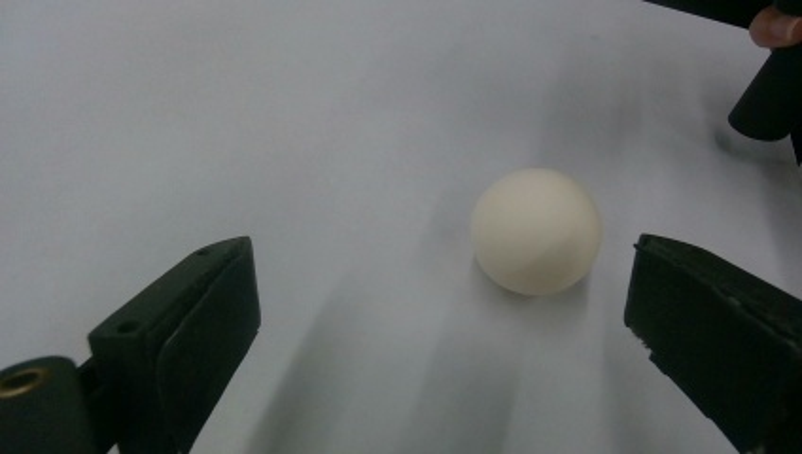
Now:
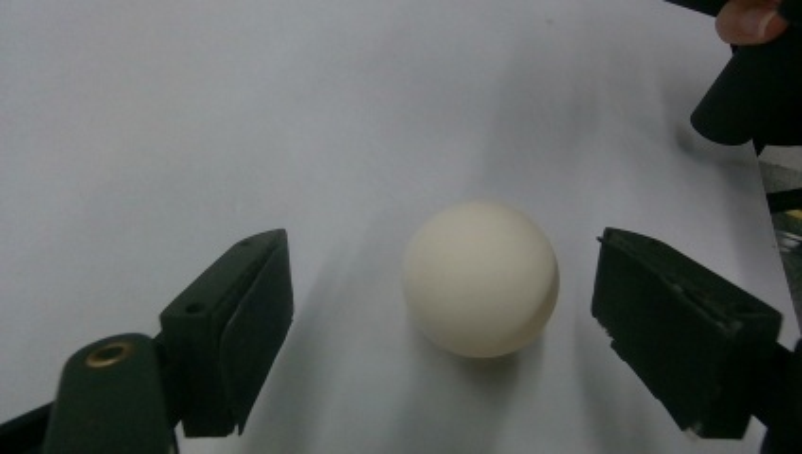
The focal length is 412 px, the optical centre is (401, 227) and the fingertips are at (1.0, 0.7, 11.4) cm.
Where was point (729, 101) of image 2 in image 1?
[762, 99]
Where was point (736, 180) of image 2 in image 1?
[776, 177]
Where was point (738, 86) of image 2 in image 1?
[774, 85]
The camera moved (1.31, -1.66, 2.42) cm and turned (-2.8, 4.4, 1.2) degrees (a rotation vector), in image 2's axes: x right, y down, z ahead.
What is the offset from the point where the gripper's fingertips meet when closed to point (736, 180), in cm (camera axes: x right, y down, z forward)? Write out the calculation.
Same point in image 1: (776, 177)
Lens distortion: small
With the camera's turn undone = (776, 177) rotated by (2.8, -4.4, -1.2) degrees = (723, 153)
Disparity in y = 153 - 180 = -27 px
Pixels from centre = 153 - 227 = -74 px
Depth = (focal length * move down - pixels from centre * move ahead) / disparity = (412 * (-1.66) - (-74) * 2.42) / (-27) = (-683.92 - (-179.08)) / (-27) = -504.84 / (-27) = 18.7 cm
Right of the camera ~ 15.4 cm
Down from the camera ~ -2.1 cm
Offset = (right, down, depth) - fingertips = (15.4, -2.1, 18.7) - (1.0, 0.7, 11.4) = (14.4, -2.8, 7.3) cm
Is that point where the fingertips would close? no
